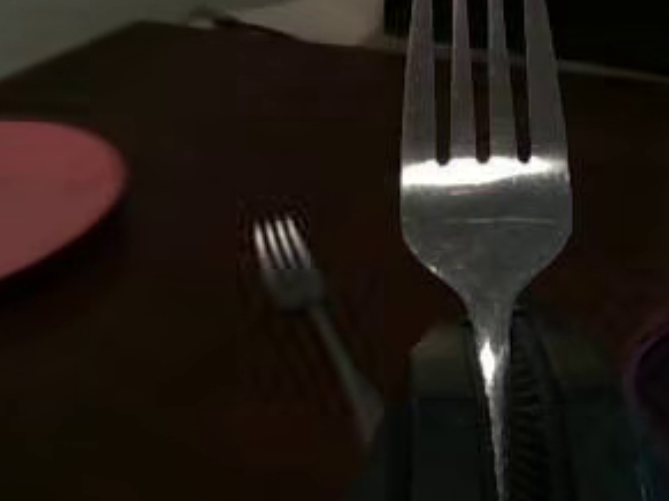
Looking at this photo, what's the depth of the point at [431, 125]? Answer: 5.1in
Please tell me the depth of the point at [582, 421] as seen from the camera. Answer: 3.2in
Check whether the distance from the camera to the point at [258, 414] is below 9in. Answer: No
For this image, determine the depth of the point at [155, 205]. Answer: 19.7in
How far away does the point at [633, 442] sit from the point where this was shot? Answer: 3.1in
